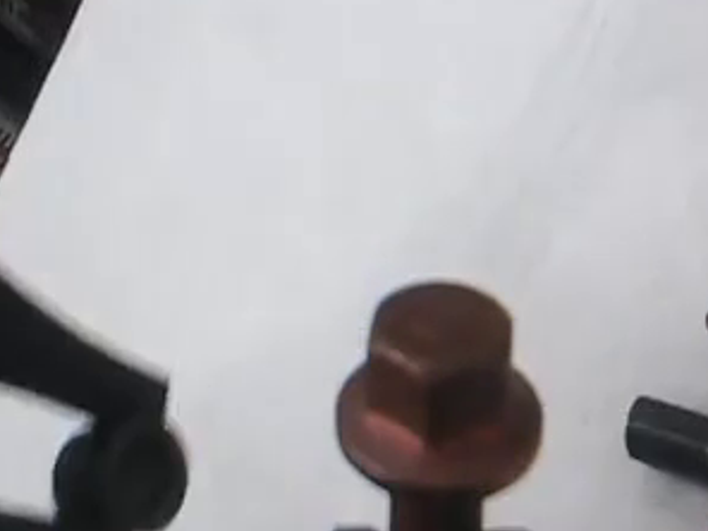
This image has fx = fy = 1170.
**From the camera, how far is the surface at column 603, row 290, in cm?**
41

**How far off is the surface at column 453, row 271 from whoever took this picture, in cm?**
46

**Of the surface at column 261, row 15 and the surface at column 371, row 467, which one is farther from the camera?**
surface at column 261, row 15

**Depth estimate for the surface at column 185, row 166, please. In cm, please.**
61

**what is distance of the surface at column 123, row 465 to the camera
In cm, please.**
25

